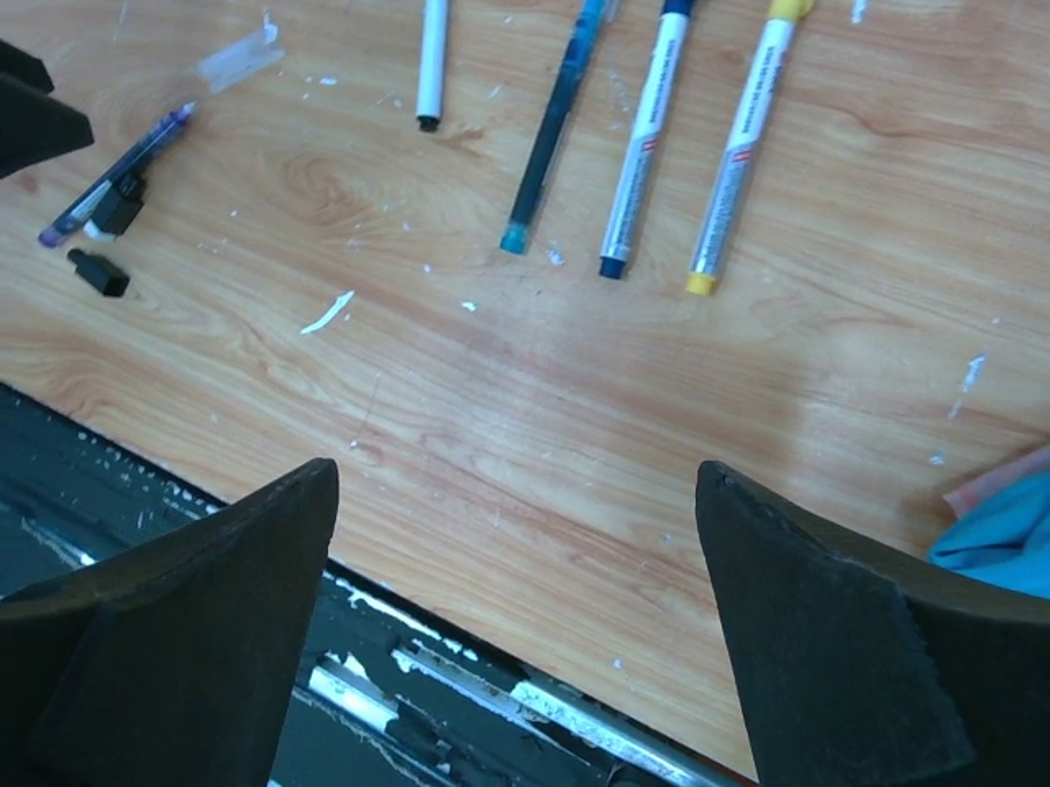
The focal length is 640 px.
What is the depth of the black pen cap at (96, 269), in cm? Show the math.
Actual span ≈ 3.4 cm
Edges: (71, 249), (123, 291)
Span in the image = sqrt((123 - 71)^2 + (291 - 249)^2) = 67 px
Distance from the camera = focal length * actual span / span in the image = 640 * 3.4 / 67 = 32.5 cm
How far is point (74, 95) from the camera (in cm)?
33.8
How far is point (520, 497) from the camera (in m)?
0.275
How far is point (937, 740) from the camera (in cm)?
6.6
